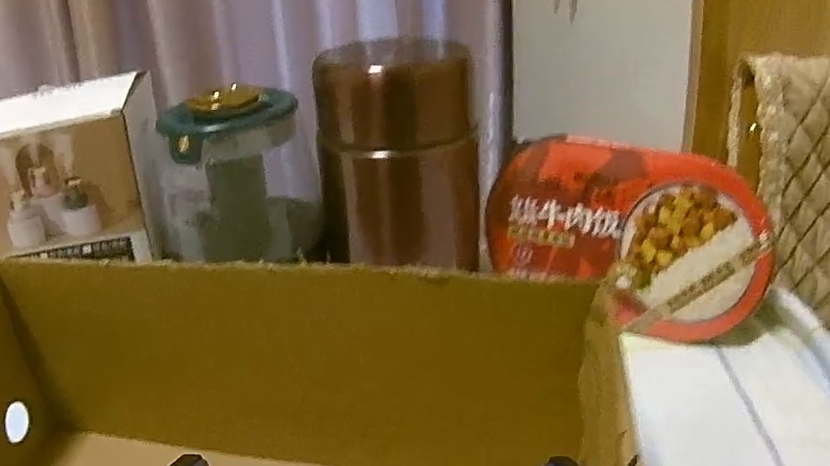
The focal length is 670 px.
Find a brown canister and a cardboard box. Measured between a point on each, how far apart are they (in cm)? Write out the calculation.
Brown canister: pixel (394, 102), depth ≈ 40.5 cm
Cardboard box: pixel (52, 174), depth ≈ 40.4 cm
Gap across the image ≈ 23.1 cm
Depth gap = 40.5 − 40.4 = 0.1 cm
Straight-line distance = √(gap across the image² + depth gap²) = √(23.1² + 0.1²) = 23.1 cm
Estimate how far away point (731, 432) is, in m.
0.36
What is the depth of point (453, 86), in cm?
40.3
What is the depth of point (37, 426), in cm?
38.6
